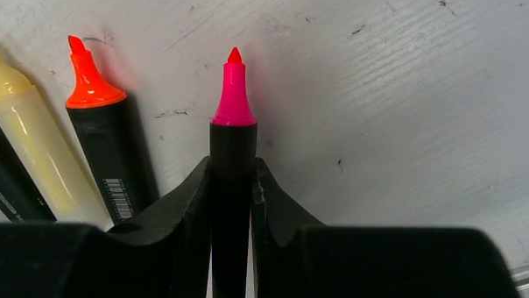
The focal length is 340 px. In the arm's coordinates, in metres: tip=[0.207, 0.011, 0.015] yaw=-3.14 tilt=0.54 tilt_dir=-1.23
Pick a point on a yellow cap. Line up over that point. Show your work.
Yellow cap: at (4, 82)
Going straight down, the gripper lands at: (234, 165)
Error right in the image ≈ -0.100 m
Error up in the image ≈ 0.033 m
Image right, in the arm's axes = (cos(yaw), sin(yaw)) = (cos(-3.14), sin(-3.14)) = (-1.000, -0.002)
Image up, in the arm's axes = (-sin(yaw), cos(yaw)) = (0.002, -1.000)
Move = error right × image right + error up × image up = -0.100 × (-1.000, -0.002) + 0.033 × (0.002, -1.000) = (0.100, -0.033) m
New position = tip + move = (0.207, 0.011) + (0.100, -0.033) = (0.307, -0.022) m
Length of the move = √(0.100² + (-0.033)²) = 0.105 m
Lined up before the move (within 0.02 m)? 0.105 ≥ 0.02, so no
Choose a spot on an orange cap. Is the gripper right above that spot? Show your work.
Orange cap: at (94, 92)
Going straight down, the gripper lands at: (234, 165)
Error right in the image ≈ -0.056 m
Error up in the image ≈ 0.031 m
Image right, in the arm's axes = (cos(yaw), sin(yaw)) = (cos(-3.14), sin(-3.14)) = (-1.000, -0.002)
Image up, in the arm's axes = (-sin(yaw), cos(yaw)) = (0.002, -1.000)
Move = error right × image right + error up × image up = -0.056 × (-1.000, -0.002) + 0.031 × (0.002, -1.000) = (0.056, -0.031) m
New position = tip + move = (0.207, 0.011) + (0.056, -0.031) = (0.263, -0.020) m
Length of the move = √(0.056² + (-0.031)²) = 0.064 m
Lined up (within 0.02 m)? 0.064 ≥ 0.02, so no
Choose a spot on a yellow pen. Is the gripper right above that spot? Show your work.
Yellow pen: at (16, 104)
Going straight down, the gripper lands at: (234, 165)
Error right in the image ≈ -0.096 m
Error up in the image ≈ 0.024 m
Image right, in the arm's axes = (cos(yaw), sin(yaw)) = (cos(-3.14), sin(-3.14)) = (-1.000, -0.002)
Image up, in the arm's axes = (-sin(yaw), cos(yaw)) = (0.002, -1.000)
Move = error right × image right + error up × image up = -0.096 × (-1.000, -0.002) + 0.024 × (0.002, -1.000) = (0.096, -0.024) m
New position = tip + move = (0.207, 0.011) + (0.096, -0.024) = (0.303, -0.013) m
Length of the move = √(0.096² + (-0.024)²) = 0.099 m
Lined up (within 0.02 m)? 0.099 ≥ 0.02, so no
